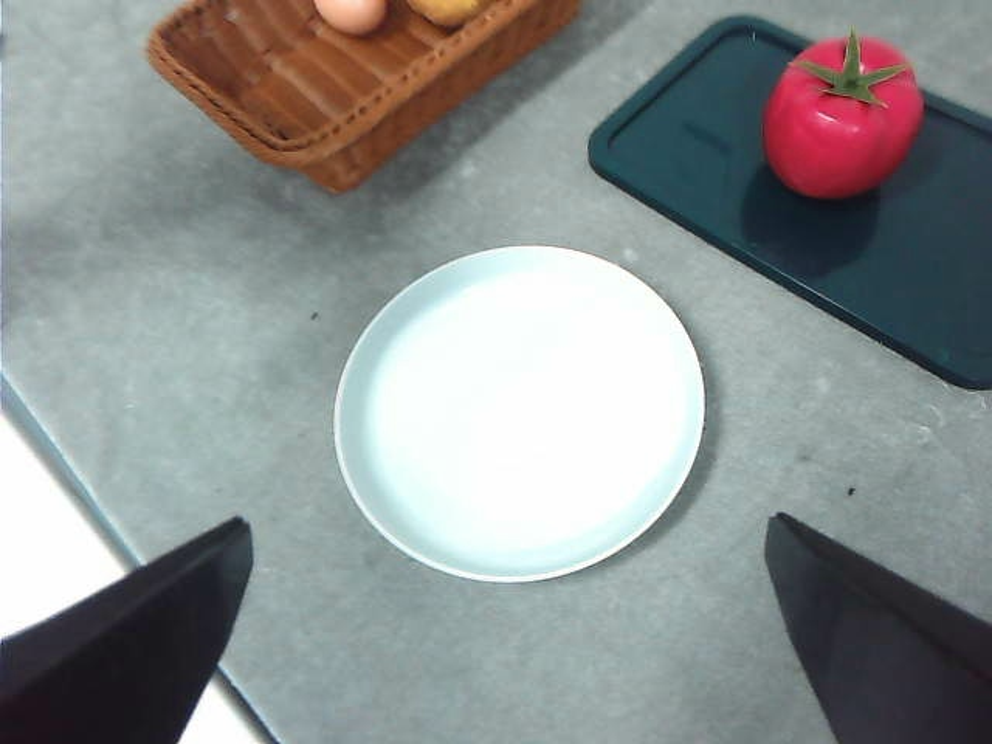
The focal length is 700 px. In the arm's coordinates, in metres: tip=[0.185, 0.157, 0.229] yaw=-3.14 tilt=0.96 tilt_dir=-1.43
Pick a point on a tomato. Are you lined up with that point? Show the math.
Tomato: pixel (845, 104)
Spot straight below the gripper: (597, 706)
Gap right in the image ~ 0.142 m
Gap up in the image ~ 0.257 m
Image right, in the arm's axes = (cos(yaw), sin(yaw)) = (cos(-3.14), sin(-3.14)) = (-1.000, -0.002)
Image up, in the arm's axes = (-sin(yaw), cos(yaw)) = (0.002, -1.000)
Move = gap right * image right + gap up * image up = 0.142 * (-1.000, -0.002) + 0.257 * (0.002, -1.000) = (-0.141, -0.257) m
New position = tip + move = (0.185, 0.157) + (-0.141, -0.257) = (0.044, -0.100) m
Distance to move = sqrt((-0.141)**2 + (-0.257)**2) = 0.293 m
Lined up (within 0.02 m)? 0.293 >= 0.02, so no
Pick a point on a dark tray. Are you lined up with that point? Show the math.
Dark tray: pixel (893, 259)
Spot straight below the gripper: (597, 706)
Gap right in the image ~ 0.169 m
Gap up in the image ~ 0.211 m
Image right, in the arm's axes = (cos(yaw), sin(yaw)) = (cos(-3.14), sin(-3.14)) = (-1.000, -0.002)
Image up, in the arm's axes = (-sin(yaw), cos(yaw)) = (0.002, -1.000)
Move = gap right * image right + gap up * image up = 0.169 * (-1.000, -0.002) + 0.211 * (0.002, -1.000) = (-0.169, -0.211) m
New position = tip + move = (0.185, 0.157) + (-0.169, -0.211) = (0.016, -0.054) m
Distance to move = sqrt((-0.169)**2 + (-0.211)**2) = 0.270 m
Lined up (within 0.02 m)? 0.270 >= 0.02, so no
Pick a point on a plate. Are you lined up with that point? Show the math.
Plate: pixel (518, 406)
Spot straight below the gripper: (597, 706)
Gap right in the image ~ -0.031 m
Gap up in the image ~ 0.139 m
Image right, in the arm's axes = (cos(yaw), sin(yaw)) = (cos(-3.14), sin(-3.14)) = (-1.000, -0.002)
Image up, in the arm's axes = (-sin(yaw), cos(yaw)) = (0.002, -1.000)
Move = gap right * image right + gap up * image up = -0.031 * (-1.000, -0.002) + 0.139 * (0.002, -1.000) = (0.031, -0.139) m
New position = tip + move = (0.185, 0.157) + (0.031, -0.139) = (0.216, 0.018) m
Distance to move = sqrt(0.031**2 + (-0.139)**2) = 0.142 m
Lined up (within 0.02 m)? 0.142 >= 0.02, so no
